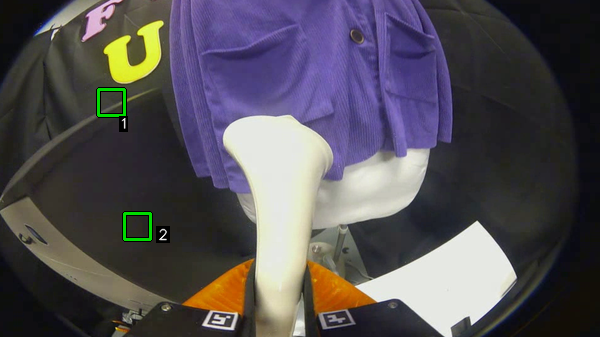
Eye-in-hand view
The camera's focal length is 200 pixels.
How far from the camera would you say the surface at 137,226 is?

~155 mm

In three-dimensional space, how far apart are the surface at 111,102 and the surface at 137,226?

~839 mm

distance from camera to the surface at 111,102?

~539 mm

